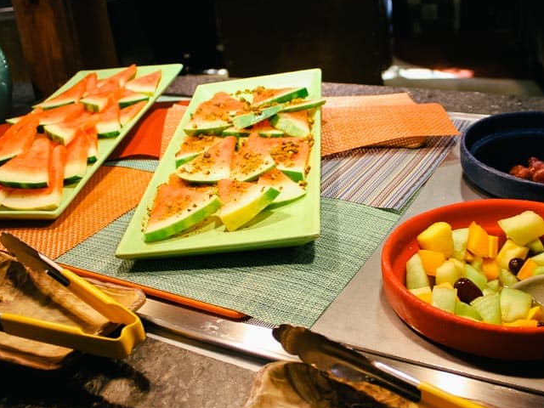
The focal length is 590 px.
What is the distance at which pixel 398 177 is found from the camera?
1.23 meters

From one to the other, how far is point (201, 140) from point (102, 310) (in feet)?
2.04

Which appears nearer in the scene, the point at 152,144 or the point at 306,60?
the point at 152,144

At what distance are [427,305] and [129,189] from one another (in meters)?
0.79

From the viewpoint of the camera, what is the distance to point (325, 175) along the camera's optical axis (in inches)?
51.3

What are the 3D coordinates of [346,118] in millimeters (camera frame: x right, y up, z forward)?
(189, 217, 1480)

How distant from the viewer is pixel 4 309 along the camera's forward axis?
0.94 m

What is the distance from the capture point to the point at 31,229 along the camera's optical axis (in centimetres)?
122

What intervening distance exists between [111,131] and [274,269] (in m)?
0.69

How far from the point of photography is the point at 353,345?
2.66 feet

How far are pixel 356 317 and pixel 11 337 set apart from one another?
508mm

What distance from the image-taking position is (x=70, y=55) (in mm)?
2008

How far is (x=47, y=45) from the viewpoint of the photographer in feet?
6.53

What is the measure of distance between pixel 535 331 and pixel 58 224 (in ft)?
3.04

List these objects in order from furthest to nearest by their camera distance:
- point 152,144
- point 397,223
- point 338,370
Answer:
1. point 152,144
2. point 397,223
3. point 338,370

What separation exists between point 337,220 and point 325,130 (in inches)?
15.7

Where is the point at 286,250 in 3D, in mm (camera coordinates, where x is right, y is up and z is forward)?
(25, -81, 1034)

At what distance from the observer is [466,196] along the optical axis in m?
1.14

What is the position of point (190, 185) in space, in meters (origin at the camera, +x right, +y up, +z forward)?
(-0.16, 0.04, 1.19)

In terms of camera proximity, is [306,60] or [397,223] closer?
[397,223]

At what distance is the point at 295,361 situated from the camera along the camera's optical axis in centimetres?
71

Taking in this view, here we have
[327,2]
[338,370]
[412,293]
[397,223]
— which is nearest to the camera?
[338,370]

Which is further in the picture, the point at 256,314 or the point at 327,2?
the point at 327,2
